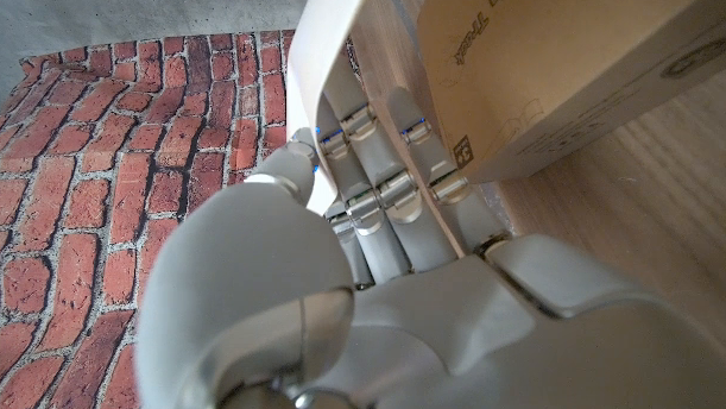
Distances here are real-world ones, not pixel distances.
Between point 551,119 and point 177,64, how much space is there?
95.7 cm

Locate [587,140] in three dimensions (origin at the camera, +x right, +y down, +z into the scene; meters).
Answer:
(0.136, -0.035, 0.162)

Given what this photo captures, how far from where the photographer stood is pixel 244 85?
738 millimetres

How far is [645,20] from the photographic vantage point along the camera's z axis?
0.280 ft

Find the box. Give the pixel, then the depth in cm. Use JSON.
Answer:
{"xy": [557, 69], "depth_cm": 11.4}

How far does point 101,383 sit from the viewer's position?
0.373 metres

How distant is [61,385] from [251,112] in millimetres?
572

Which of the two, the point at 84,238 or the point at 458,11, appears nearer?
the point at 458,11

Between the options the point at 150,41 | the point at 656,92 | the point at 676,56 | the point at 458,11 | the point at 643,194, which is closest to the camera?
the point at 676,56

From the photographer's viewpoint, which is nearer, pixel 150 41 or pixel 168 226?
pixel 168 226

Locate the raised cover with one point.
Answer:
(326, 58)

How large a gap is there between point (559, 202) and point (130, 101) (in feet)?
2.920

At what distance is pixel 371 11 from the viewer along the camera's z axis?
0.593m

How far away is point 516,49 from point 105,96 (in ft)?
2.946

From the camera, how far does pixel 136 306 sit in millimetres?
443

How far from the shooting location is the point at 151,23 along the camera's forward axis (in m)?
0.826

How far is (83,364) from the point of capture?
38.5 centimetres

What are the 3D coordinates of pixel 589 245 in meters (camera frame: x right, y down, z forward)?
(0.148, 0.025, 0.173)

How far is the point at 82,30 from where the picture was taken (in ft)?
2.643
